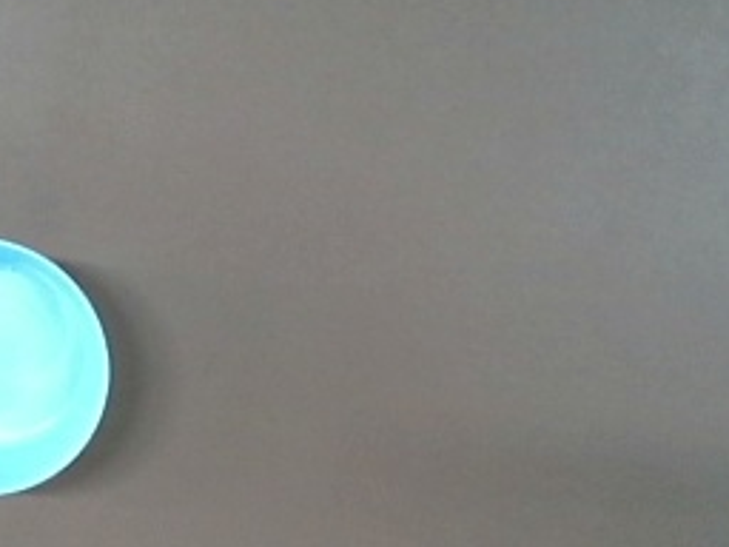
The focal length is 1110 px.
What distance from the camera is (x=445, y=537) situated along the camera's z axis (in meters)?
0.556

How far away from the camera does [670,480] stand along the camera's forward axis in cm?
56.7

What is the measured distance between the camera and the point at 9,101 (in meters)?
0.511

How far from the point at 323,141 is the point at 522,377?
0.150 metres

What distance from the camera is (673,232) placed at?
0.557 m

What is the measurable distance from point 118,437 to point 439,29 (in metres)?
0.247

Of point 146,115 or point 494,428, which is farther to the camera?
point 494,428

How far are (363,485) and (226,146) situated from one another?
0.587ft

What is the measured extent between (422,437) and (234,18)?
0.220m

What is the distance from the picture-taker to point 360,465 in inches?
21.57

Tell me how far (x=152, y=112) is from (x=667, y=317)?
26.6 cm

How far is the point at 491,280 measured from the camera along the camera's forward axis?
0.548 metres

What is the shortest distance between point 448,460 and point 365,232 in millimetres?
120

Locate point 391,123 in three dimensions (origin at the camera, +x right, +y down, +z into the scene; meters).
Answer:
(0.011, -0.069, 0.535)

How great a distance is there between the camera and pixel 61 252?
0.520m

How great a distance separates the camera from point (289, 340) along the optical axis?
538 mm

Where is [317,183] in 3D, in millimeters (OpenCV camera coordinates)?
(-24, -42, 533)

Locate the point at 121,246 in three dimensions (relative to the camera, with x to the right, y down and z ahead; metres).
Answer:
(-0.118, -0.013, 0.524)

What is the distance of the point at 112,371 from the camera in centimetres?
52.8
